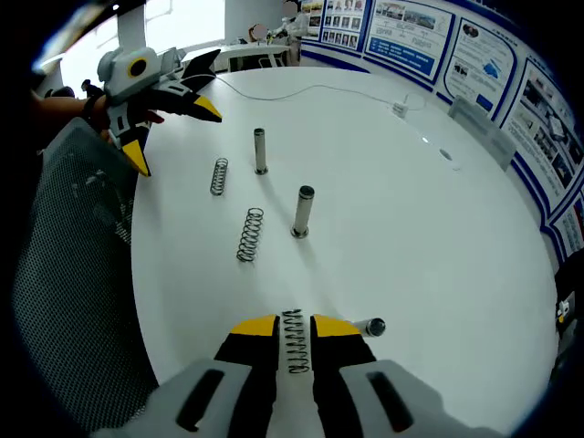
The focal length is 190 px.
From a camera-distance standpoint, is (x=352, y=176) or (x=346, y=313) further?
(x=352, y=176)

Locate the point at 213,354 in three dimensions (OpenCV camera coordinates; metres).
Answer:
(-0.066, 0.104, 0.119)

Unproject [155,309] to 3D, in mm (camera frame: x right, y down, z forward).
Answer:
(-128, 77, 129)

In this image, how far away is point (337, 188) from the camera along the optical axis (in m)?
0.224

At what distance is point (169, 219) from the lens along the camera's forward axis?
181 mm

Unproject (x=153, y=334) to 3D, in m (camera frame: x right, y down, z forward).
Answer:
(-0.127, 0.098, 0.116)

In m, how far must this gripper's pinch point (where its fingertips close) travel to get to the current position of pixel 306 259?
0.056

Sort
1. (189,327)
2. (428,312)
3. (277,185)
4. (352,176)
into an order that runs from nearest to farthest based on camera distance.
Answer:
1. (189,327)
2. (428,312)
3. (277,185)
4. (352,176)

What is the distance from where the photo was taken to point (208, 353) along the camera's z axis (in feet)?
0.389

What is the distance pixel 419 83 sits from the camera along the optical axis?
4.567 feet

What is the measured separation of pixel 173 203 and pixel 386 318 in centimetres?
25.4

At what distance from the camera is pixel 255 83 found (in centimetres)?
43.4

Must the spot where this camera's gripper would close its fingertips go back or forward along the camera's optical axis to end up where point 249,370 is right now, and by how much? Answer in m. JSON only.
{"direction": "back", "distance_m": 0.075}

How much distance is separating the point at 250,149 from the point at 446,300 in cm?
31.8

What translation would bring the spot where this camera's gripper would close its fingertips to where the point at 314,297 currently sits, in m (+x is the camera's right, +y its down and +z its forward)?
(0.012, -0.001, 0.028)

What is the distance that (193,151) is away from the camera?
0.245 m

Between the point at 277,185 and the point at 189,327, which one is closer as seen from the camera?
the point at 189,327

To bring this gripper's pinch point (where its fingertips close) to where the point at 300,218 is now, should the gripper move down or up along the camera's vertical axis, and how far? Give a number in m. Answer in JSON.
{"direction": "up", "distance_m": 0.067}

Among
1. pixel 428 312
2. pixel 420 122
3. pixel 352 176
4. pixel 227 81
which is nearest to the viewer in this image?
pixel 428 312

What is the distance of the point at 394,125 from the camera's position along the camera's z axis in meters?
0.358

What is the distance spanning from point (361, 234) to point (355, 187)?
67mm

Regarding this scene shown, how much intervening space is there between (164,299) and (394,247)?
0.235 m

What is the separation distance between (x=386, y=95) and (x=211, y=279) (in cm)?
74.0

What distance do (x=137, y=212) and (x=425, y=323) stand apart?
35.0 cm

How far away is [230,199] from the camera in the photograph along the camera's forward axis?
202 mm

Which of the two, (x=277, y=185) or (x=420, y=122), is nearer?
(x=277, y=185)

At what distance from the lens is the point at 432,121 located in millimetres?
457
